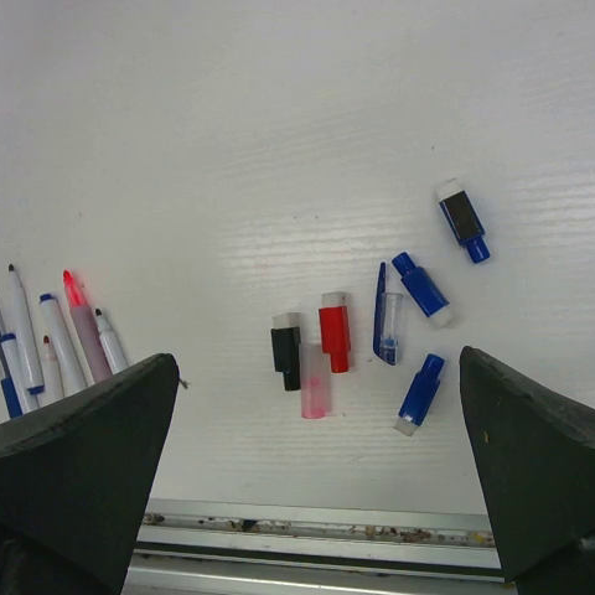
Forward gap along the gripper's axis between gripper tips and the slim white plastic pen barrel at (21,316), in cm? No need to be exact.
Approx. 12 cm.
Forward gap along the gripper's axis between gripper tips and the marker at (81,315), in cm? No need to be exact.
Approx. 11 cm.
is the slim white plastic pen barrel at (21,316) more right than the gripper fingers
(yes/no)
No
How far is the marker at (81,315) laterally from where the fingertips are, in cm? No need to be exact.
15 cm left, approximately.
